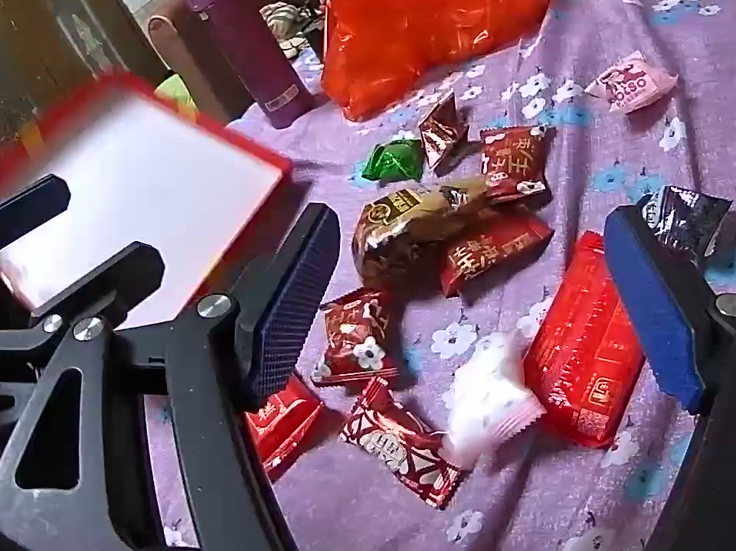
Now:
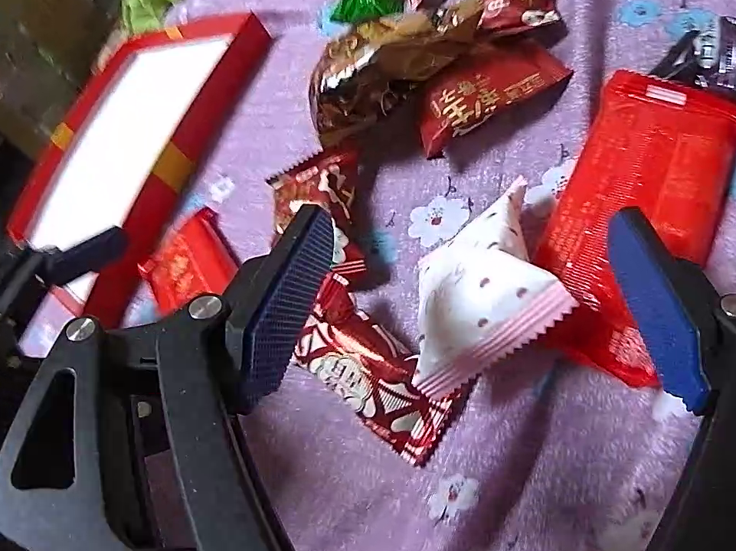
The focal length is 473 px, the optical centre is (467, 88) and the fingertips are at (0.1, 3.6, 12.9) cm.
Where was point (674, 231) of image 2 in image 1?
[617, 346]
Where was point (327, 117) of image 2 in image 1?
[370, 269]
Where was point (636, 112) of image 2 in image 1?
[597, 263]
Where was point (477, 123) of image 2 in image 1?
[482, 270]
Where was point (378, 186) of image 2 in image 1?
[407, 314]
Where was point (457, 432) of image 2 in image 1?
[467, 484]
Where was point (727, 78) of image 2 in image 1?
[664, 236]
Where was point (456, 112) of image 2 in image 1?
[467, 264]
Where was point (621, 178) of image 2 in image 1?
[583, 311]
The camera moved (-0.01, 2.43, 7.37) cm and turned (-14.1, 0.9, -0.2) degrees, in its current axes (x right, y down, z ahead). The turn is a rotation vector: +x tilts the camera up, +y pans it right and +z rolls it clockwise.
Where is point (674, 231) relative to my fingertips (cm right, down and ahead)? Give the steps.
Same point in image 1: (617, 346)
Lens distortion: too large to triangulate
Estimated depth ≈ 13.2 cm
Right of the camera ≈ 6.4 cm
Down from the camera ≈ 4.5 cm
Offset = (right, down, depth) − fingertips = (6.4, 4.5, 13.2) − (0.1, 3.6, 12.9) = (6.3, 0.9, 0.3) cm
If I closed now, would that point be between the fingertips? no
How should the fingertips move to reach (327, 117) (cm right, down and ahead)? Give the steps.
Same point in image 1: (370, 269)
Lens distortion: too large to triangulate
Estimated depth ≈ 20.1 cm
Right of the camera ≈ -6.2 cm
Down from the camera ≈ 1.3 cm
Offset = (right, down, depth) − fingertips = (-6.2, 1.3, 20.1) − (0.1, 3.6, 12.9) = (-6.3, -2.3, 7.2) cm
If I closed now, would that point be between the fingertips? no
